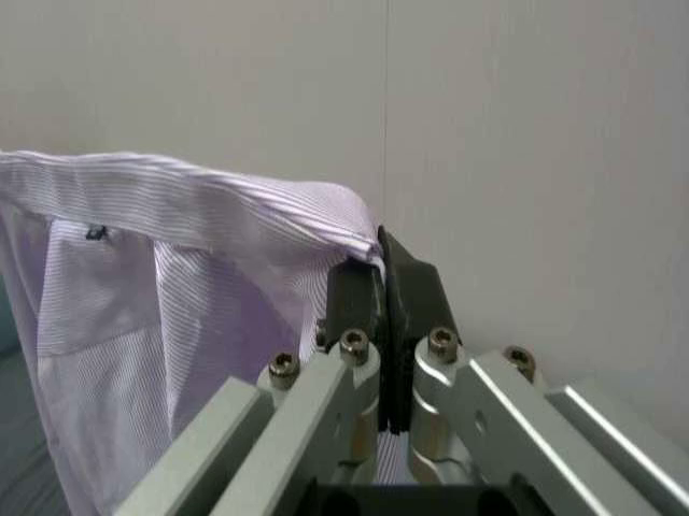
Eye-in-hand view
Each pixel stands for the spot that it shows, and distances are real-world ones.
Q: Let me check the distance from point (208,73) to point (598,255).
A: About 849mm.
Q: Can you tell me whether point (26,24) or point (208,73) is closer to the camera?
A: Point (208,73).
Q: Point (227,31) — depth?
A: About 761mm.
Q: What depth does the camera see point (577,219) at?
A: About 484mm.
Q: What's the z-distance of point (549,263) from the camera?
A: About 528mm.
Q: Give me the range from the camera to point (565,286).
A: About 524mm.
